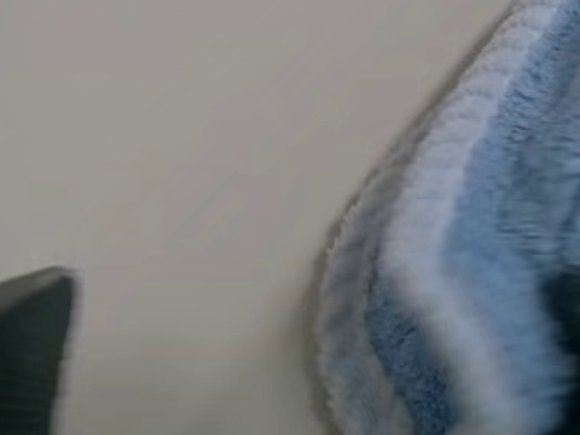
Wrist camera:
I'm wondering how far the surface at (549, 201) is from the surface at (437, 210). No need to be exact. Say it as you would aloud. Answer: two centimetres
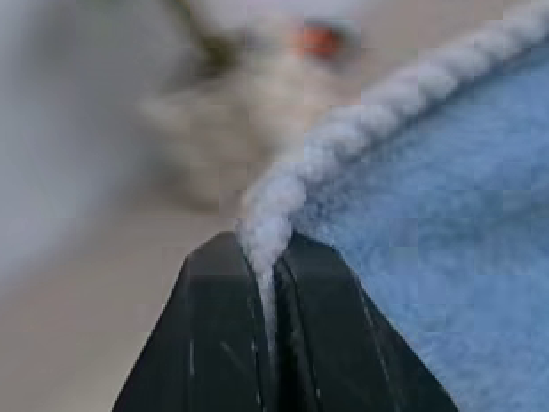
I'm wondering how far the surface at (373, 164) is from the surface at (270, 105). No need to be exact. Say it as you would aloud. Answer: thirty-four centimetres
